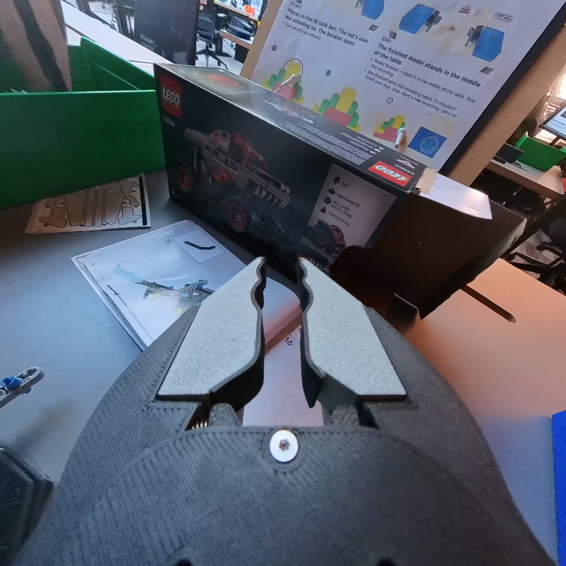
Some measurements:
Prompt: what's the real distance point (x=122, y=121) to point (x=353, y=348)
Tell me briefly.
Response: Approximately 14.1 in.

Prompt: How far from point (x=72, y=305) is point (x=526, y=38)? Tell me briefly.
Response: About 19.1 in.

Prompt: Estimate the distance between the camera and point (x=205, y=411). Tell me briefly.
Response: Approximately 2.5 in.

Prompt: distance camera point (x=296, y=44)
Tell me briefly.
Response: 12.1 in from the camera.

Prompt: How far from point (x=425, y=179) is point (x=205, y=411)? Tell me briefly.
Response: Somewhere around 8.8 in.

